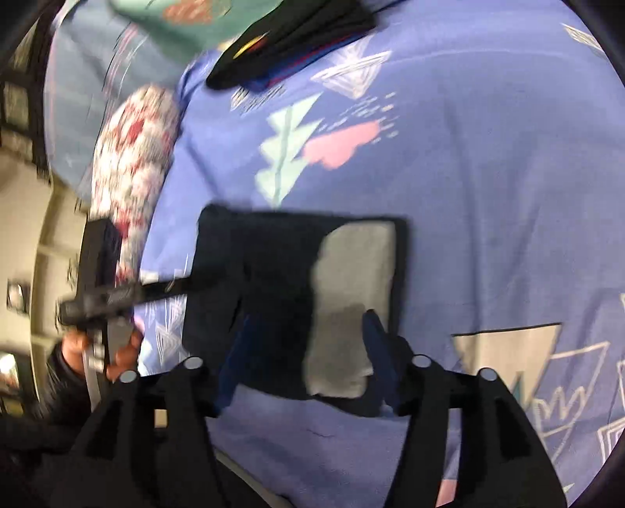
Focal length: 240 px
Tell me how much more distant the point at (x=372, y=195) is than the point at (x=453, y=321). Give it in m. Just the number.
0.06
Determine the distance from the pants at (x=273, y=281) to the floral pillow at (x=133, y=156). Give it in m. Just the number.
0.57
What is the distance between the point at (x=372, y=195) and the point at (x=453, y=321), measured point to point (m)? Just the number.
0.12
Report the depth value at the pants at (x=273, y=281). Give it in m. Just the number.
0.19
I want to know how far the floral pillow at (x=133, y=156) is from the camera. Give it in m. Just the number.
0.46
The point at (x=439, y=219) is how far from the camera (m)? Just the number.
0.17
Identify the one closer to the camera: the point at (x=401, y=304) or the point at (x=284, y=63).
point at (x=401, y=304)
